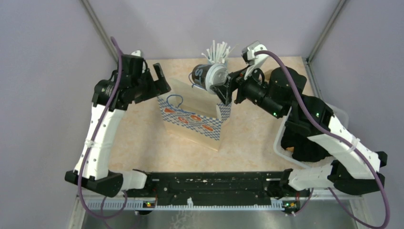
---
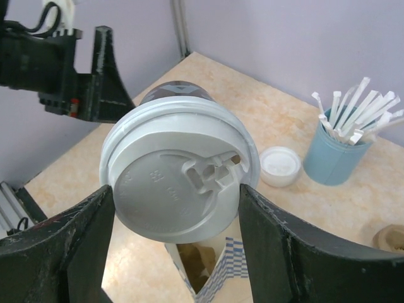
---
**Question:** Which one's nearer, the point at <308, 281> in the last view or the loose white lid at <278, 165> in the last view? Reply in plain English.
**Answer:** Weighing the point at <308, 281> in the last view against the loose white lid at <278, 165> in the last view for camera distance, the nearer is the point at <308, 281> in the last view.

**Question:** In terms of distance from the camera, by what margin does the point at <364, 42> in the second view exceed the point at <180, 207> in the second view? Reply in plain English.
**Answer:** Depth-wise, the point at <364, 42> in the second view exceeds the point at <180, 207> in the second view by 453 mm.

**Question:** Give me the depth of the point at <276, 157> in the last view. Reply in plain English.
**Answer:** The point at <276, 157> in the last view has a depth from the camera of 651 mm.

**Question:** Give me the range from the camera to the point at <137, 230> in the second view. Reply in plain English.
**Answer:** Along the camera's viewing axis, the point at <137, 230> in the second view is 148 mm out.

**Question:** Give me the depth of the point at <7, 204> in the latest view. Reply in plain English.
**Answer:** The point at <7, 204> in the latest view is at a depth of 682 mm.

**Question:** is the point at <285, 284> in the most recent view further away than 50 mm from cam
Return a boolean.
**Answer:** True

